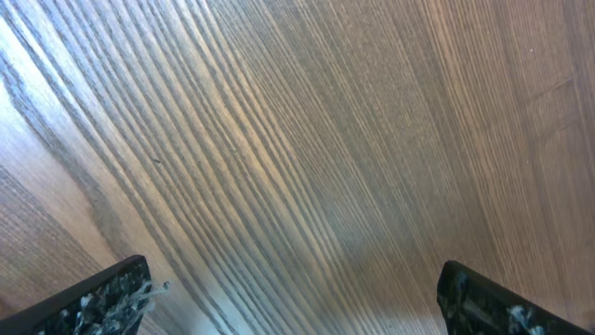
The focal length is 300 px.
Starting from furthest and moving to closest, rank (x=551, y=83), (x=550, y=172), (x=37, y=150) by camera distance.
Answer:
(x=550, y=172) → (x=551, y=83) → (x=37, y=150)

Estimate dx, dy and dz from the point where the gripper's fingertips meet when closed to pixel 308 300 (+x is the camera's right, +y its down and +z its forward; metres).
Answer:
(0.009, 0.072, 0.147)

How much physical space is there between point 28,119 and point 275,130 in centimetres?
14.2

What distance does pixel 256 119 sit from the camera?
195 millimetres

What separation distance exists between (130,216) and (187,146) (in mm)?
60

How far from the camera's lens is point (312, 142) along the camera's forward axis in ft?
0.678

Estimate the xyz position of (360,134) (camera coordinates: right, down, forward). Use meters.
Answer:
(0.044, -0.024, 0.212)

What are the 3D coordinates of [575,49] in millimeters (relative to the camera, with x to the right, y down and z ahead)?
(212, -91, 228)

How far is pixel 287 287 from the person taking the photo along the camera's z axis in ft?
0.772

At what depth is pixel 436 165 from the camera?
231 millimetres

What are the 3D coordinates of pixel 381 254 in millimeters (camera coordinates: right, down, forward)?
(68, 70, 244)

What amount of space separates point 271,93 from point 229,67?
0.030 meters

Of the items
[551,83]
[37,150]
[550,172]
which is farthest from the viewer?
[550,172]

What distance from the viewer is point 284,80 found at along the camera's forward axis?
192 mm

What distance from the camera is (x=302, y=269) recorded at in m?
0.233

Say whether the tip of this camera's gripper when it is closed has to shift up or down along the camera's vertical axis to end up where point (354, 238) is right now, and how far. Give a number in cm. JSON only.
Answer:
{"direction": "down", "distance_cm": 2.1}

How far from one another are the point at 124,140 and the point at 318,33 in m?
0.136

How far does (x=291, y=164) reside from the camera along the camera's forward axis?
20.8cm

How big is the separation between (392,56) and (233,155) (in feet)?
0.410

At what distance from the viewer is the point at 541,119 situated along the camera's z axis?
0.787 feet

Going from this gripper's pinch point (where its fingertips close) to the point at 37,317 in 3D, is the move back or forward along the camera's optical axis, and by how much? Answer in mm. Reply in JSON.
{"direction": "back", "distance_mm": 38}

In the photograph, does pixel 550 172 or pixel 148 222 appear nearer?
pixel 148 222

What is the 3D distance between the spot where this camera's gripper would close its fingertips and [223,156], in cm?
12.0

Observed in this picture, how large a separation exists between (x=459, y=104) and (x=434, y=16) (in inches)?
2.56

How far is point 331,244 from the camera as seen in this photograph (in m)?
0.232

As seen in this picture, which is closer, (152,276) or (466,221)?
(152,276)

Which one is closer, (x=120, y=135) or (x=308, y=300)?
(x=120, y=135)
